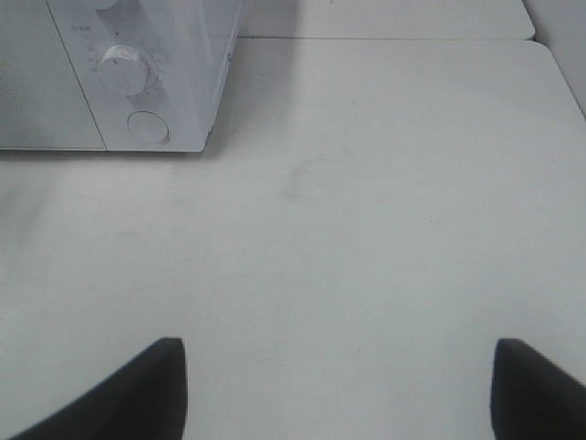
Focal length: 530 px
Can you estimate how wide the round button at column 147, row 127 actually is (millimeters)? 35 millimeters
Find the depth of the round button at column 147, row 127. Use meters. 0.494 meters
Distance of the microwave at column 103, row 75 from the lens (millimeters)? 435 millimeters
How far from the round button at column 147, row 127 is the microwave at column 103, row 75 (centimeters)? 6.8 centimeters
